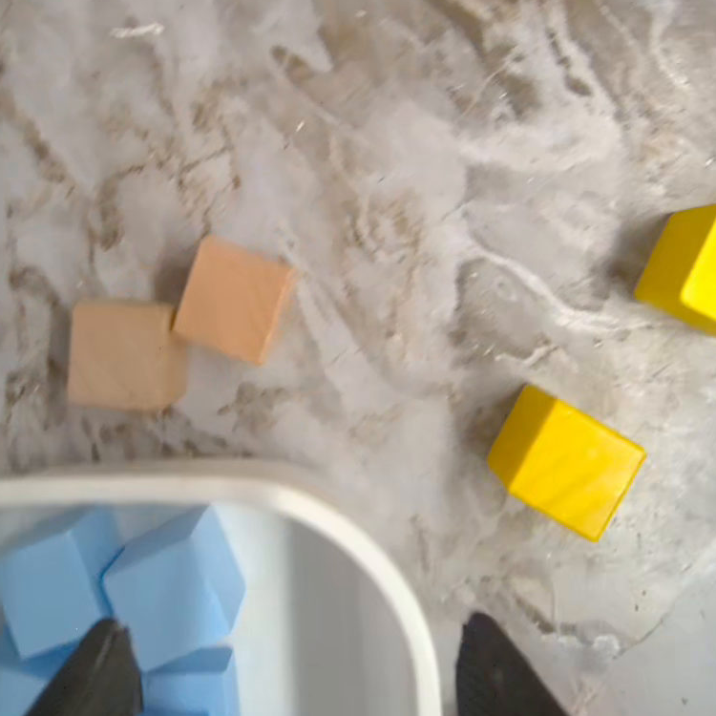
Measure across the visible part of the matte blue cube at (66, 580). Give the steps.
Actual span ~ 3.3 cm
Endpoints: (1, 604), (106, 566)
Apparent span = sqrt((106 - 1)**2 + (604 - 566)**2) = 112 px
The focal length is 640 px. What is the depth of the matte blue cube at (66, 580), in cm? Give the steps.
Distance = focal length * actual span / apparent span = 640 * 3.3 / 112 = 18.9 cm
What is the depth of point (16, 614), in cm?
19.5
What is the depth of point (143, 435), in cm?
22.3
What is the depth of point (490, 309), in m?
0.214
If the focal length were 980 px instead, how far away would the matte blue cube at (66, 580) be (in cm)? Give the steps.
Distance = focal length * actual span / apparent span = 980 * 3.3 / 112 = 28.9 cm
